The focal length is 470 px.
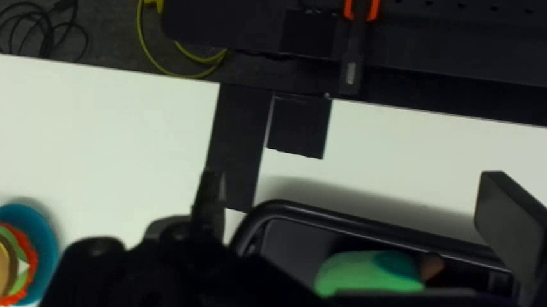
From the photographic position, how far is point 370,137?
0.389 m

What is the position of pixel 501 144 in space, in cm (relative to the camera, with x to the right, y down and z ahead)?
(17.5, -0.7, 36.7)

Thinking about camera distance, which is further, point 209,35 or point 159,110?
point 209,35

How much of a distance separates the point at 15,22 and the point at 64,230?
1313 millimetres

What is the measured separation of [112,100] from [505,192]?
38.0 centimetres

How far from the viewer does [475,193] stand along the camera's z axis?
0.373 metres

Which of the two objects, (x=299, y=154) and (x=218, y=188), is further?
(x=299, y=154)

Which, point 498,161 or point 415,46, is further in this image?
point 415,46

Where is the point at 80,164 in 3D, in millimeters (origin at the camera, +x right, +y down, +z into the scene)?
(-188, 10, 452)

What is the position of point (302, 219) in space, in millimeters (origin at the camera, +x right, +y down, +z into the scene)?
(22, 51, 370)

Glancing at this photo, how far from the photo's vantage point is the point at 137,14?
136.4cm

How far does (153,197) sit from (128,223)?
3.6 cm

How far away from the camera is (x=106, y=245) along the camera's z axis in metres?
0.109

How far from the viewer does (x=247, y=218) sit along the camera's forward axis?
0.384 m

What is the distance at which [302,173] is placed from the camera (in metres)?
0.403

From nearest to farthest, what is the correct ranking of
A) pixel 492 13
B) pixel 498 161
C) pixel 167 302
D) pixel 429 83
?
pixel 167 302
pixel 498 161
pixel 492 13
pixel 429 83

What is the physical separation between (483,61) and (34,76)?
1.397ft

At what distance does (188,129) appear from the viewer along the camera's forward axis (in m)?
0.425

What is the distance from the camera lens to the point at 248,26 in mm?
452

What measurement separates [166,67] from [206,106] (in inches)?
39.23

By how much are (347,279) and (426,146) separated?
0.409 feet

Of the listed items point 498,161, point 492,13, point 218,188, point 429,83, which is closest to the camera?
point 218,188

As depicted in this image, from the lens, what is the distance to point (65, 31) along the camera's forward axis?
1.438m
